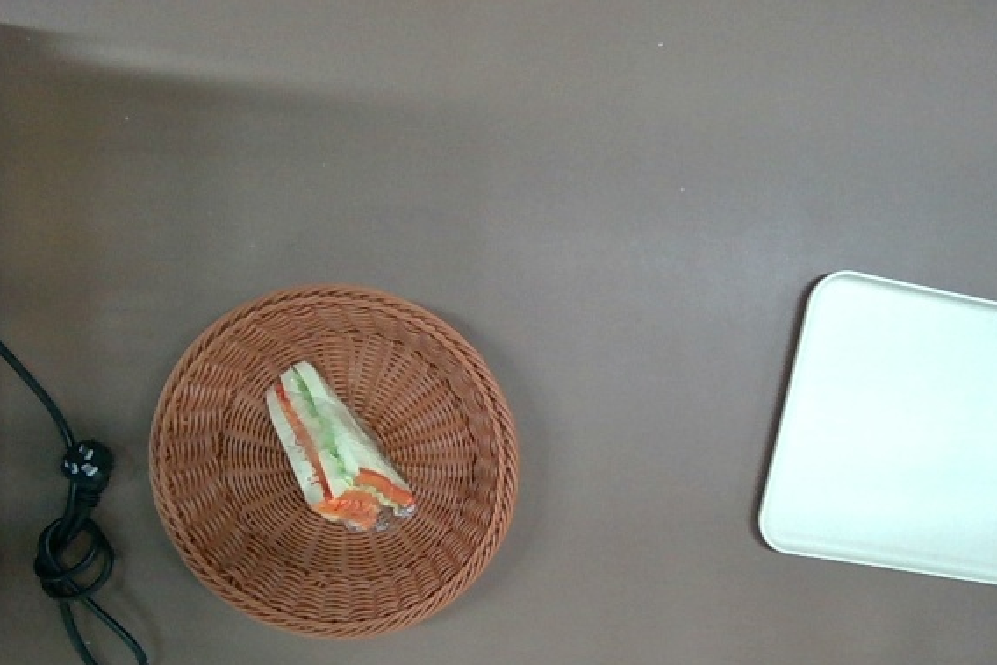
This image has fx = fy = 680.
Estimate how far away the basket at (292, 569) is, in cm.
54.2
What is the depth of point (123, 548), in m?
0.600
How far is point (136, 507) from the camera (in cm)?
59.6
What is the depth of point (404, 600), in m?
0.578
